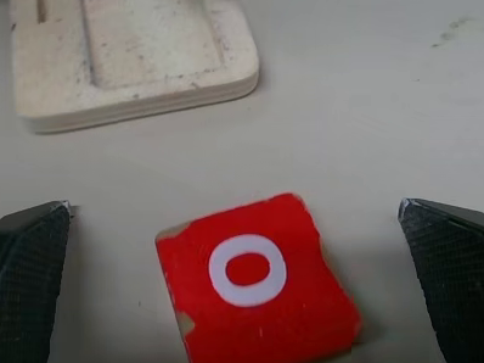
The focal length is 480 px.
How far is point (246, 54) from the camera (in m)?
0.12
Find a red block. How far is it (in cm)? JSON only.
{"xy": [262, 307], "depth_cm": 8.5}
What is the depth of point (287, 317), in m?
0.08
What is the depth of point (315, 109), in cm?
11.4
